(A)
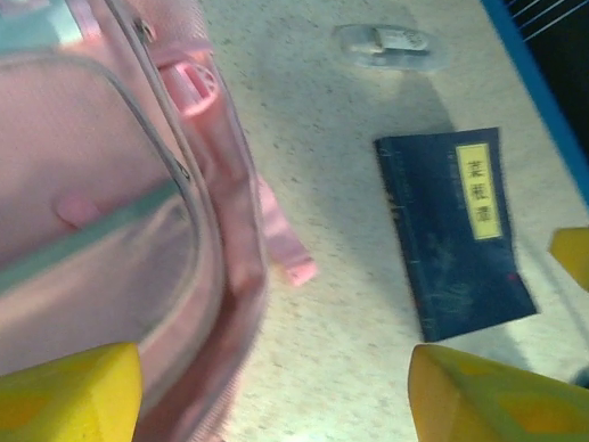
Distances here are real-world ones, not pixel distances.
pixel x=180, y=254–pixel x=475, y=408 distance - 16.4 cm
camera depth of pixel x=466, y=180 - 43.5 cm
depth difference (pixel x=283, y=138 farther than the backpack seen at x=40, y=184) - 16.6 cm
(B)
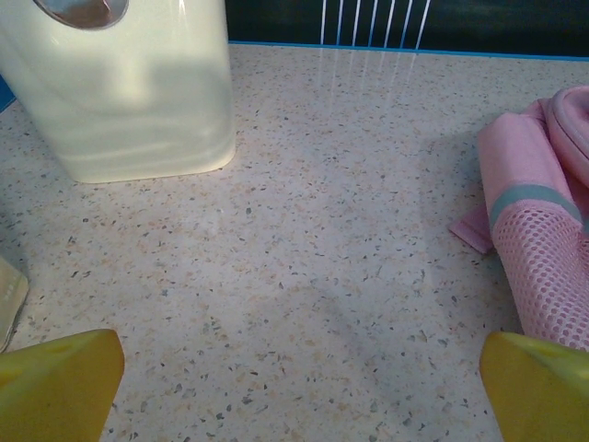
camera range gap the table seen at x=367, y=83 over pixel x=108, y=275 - 14.6 cm
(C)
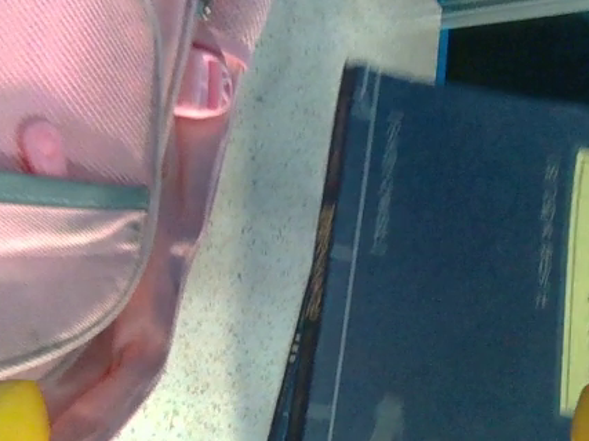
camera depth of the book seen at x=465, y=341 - 17.6 cm
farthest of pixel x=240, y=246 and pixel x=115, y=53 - Pixel x=240, y=246
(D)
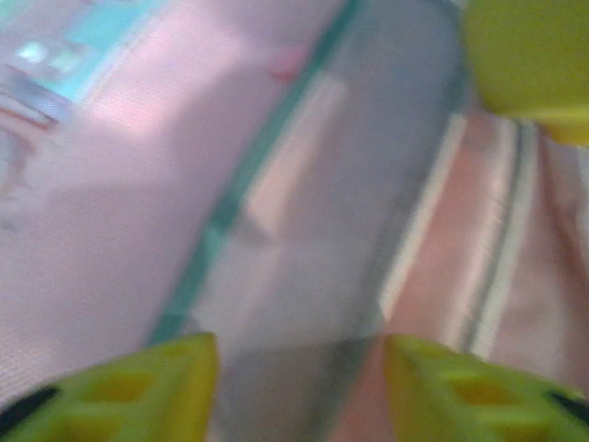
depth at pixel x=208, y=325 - 11.0 cm
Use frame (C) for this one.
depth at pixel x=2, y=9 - 16.0 cm
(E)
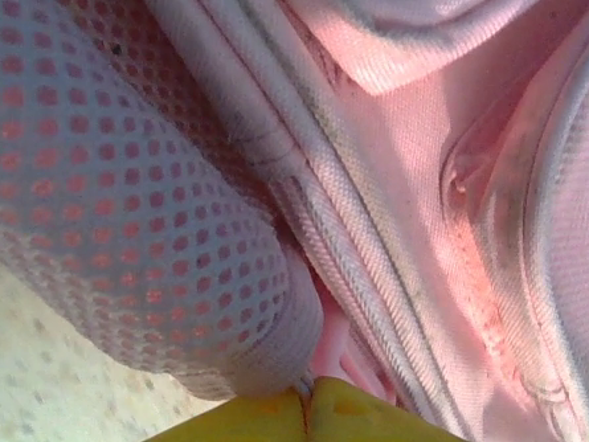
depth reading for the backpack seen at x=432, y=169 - 10.2 cm
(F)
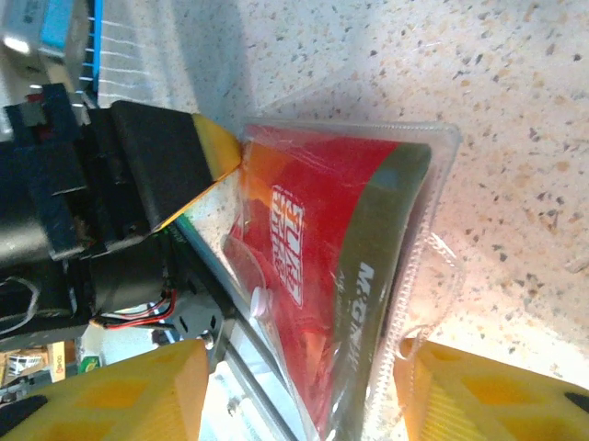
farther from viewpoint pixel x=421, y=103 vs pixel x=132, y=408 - Pixel x=421, y=103
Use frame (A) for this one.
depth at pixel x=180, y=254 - 20.9 cm
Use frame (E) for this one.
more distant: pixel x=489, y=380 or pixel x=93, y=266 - Pixel x=489, y=380
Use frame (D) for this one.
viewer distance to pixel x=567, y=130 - 8.8 cm
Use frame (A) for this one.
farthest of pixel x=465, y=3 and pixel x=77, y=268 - Pixel x=465, y=3
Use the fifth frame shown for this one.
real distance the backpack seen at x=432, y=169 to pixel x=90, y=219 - 6.8 cm
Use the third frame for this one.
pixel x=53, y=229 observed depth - 17.0 cm
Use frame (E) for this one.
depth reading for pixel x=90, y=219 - 5.9 cm
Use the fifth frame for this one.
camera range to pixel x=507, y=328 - 11.6 cm
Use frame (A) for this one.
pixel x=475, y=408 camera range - 6.8 cm
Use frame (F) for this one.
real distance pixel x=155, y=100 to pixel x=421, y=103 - 24.9 cm
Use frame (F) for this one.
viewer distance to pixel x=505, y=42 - 10.7 cm
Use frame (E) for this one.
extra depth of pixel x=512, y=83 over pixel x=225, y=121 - 3.0 cm
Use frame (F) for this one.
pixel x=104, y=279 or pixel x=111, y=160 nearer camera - Pixel x=111, y=160
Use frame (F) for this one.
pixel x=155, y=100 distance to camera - 30.6 cm
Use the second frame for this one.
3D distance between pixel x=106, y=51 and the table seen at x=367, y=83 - 23.3 cm
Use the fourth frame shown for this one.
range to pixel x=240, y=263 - 11.7 cm
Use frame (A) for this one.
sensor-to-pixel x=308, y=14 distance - 41.7 cm
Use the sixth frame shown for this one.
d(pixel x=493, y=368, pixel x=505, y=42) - 9.3 cm
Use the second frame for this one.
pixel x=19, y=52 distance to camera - 17.2 cm
